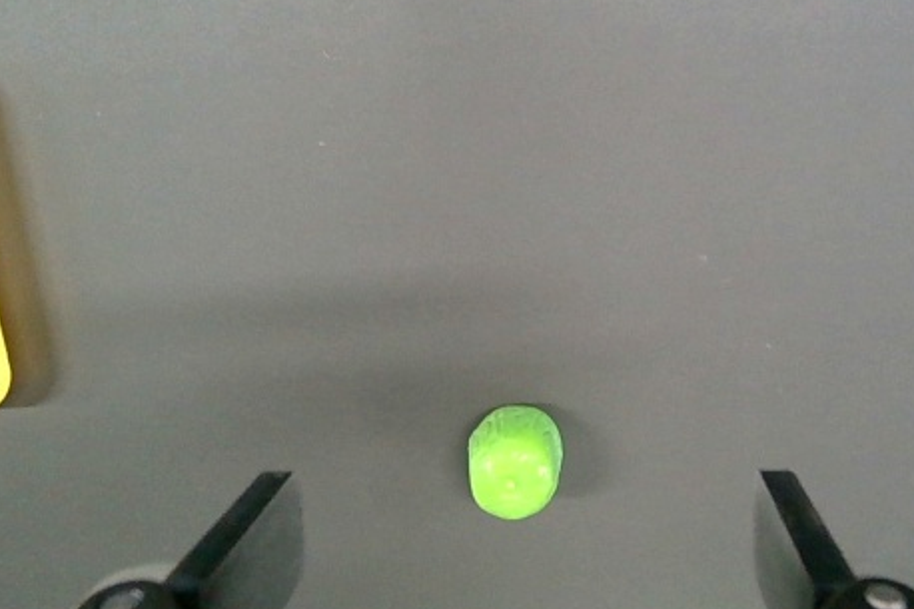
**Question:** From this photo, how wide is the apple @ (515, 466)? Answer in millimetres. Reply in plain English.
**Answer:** The apple @ (515, 466) is roughly 69 mm across.

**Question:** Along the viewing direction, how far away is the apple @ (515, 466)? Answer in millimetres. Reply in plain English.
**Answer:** The camera is separated from the apple @ (515, 466) by 549 mm.

